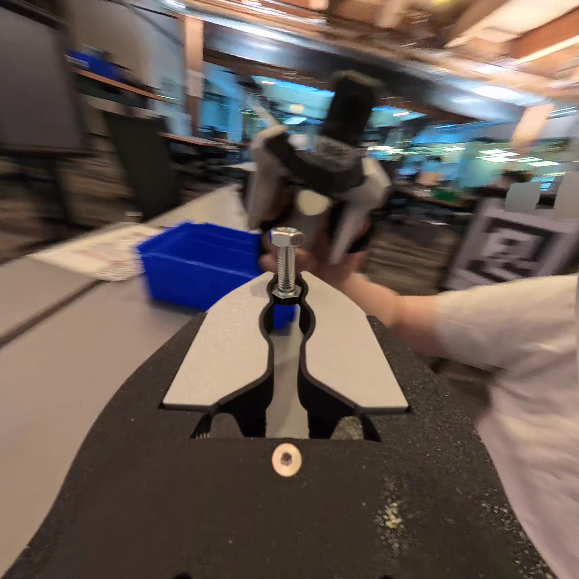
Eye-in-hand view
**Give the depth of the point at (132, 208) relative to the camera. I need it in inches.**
around 109.9 inches

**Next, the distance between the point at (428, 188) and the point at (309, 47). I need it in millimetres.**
around 3513 millimetres

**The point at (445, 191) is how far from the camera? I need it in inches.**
around 160.1 inches

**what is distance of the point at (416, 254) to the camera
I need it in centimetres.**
around 361.5 centimetres

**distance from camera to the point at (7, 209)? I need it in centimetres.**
around 223.0 centimetres

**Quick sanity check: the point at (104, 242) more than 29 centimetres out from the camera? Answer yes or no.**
yes

